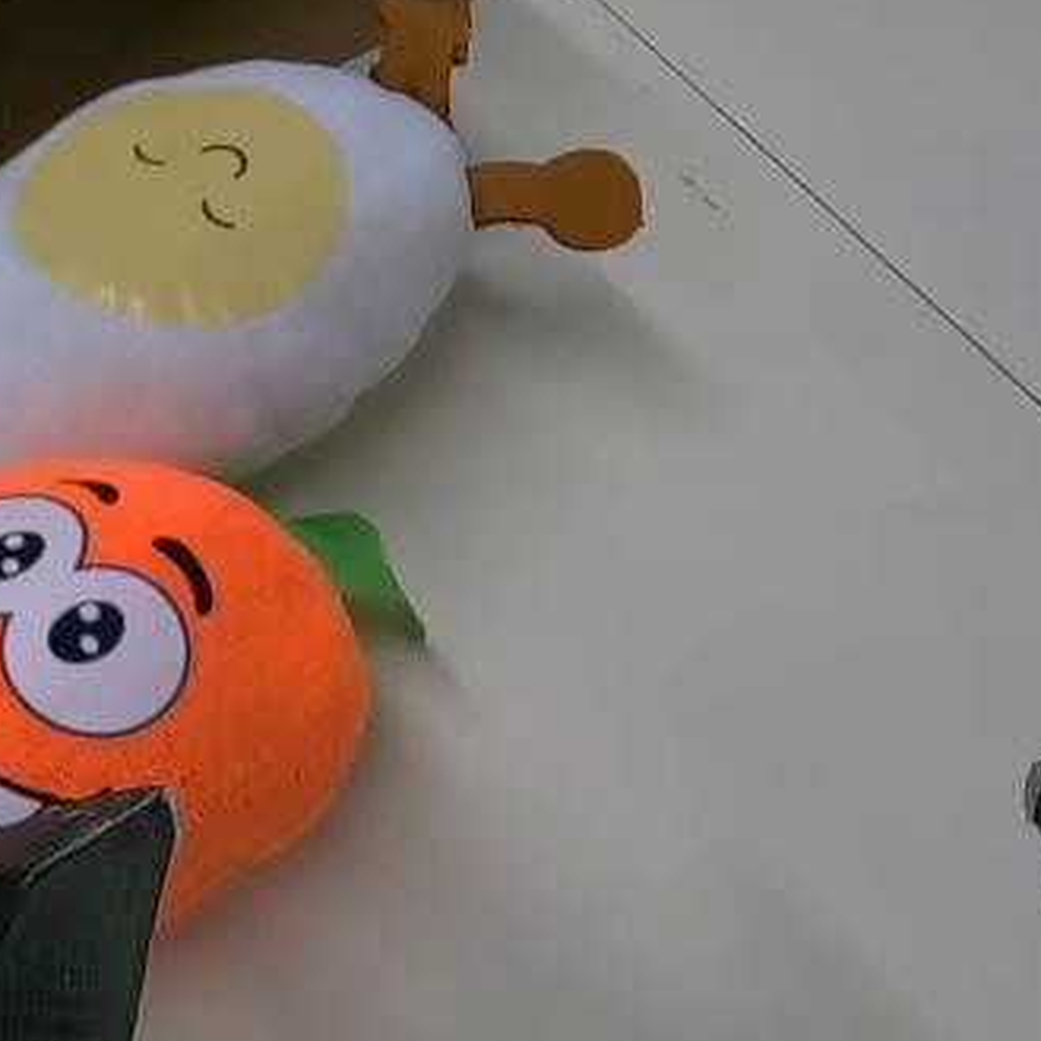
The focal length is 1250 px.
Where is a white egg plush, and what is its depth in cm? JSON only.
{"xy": [178, 283], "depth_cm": 18.0}
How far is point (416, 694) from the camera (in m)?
0.194
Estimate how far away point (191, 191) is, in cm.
18.6
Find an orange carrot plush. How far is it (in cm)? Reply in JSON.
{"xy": [45, 637], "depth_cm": 14.8}
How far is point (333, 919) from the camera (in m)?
0.172
